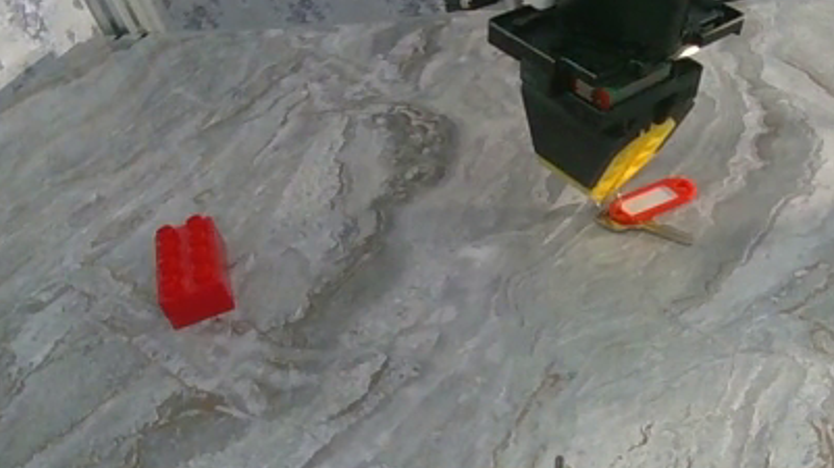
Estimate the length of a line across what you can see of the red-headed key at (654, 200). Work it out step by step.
Real size ≈ 4.8 cm
Edge pixels: (610, 216), (695, 186)
Size in pixels = √((695 − 610)² + (216 − 186)²) = 90 px
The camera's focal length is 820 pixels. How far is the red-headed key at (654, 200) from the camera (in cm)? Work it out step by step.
Depth = focal length × real size / size in pixels = 820 × 4.8 / 90 = 43.7 cm
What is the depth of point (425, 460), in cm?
32.6
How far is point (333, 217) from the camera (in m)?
0.459
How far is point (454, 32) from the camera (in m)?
0.612
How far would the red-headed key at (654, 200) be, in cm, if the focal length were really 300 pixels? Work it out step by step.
Depth = focal length × real size / size in pixels = 300 × 4.8 / 90 = 16.0 cm
